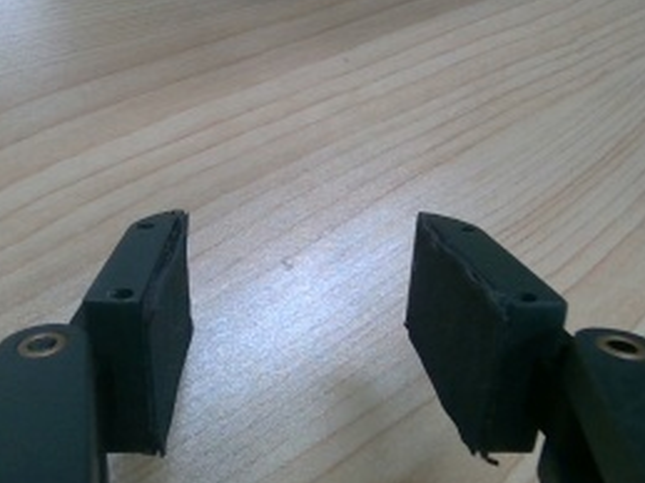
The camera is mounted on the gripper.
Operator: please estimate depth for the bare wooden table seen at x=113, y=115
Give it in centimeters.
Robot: 14.2 cm
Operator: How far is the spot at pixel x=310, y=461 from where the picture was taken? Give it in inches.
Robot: 4.1 in
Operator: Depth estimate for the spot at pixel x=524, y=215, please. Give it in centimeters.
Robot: 16.2 cm
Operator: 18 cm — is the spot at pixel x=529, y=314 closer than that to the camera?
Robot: yes
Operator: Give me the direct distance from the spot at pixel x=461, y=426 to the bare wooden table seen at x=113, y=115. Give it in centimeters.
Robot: 11.5 cm
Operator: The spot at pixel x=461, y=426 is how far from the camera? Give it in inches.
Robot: 3.4 in
